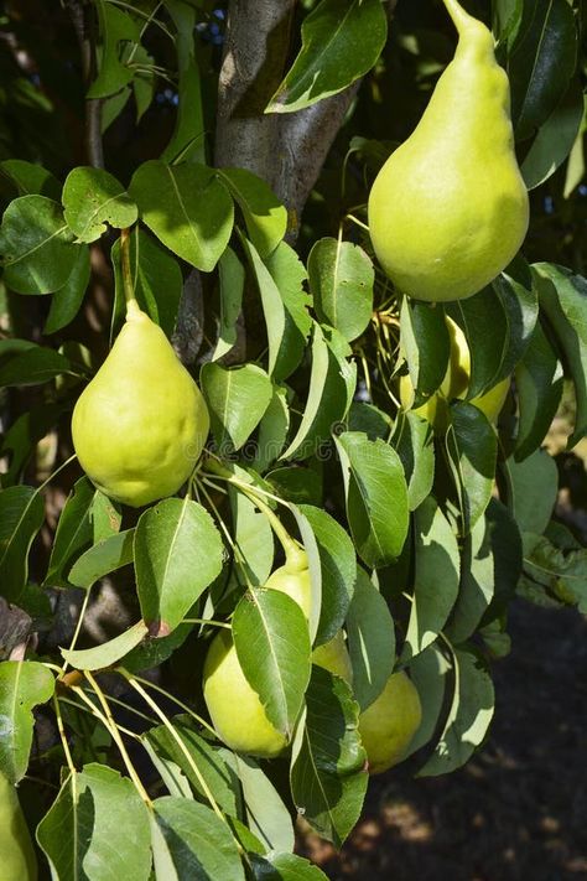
Operator: Determine the distance from the green leaf at column 328, row 760 to the green pear at column 139, row 416. [cm]
Robot: 19.1
Operator: What's the depth to the green pear at column 139, row 416, in cm?
Robot: 75.6
Operator: How far is the pear stem at column 126, row 267 to the point at column 128, row 260, in cm?
Robot: 0.3
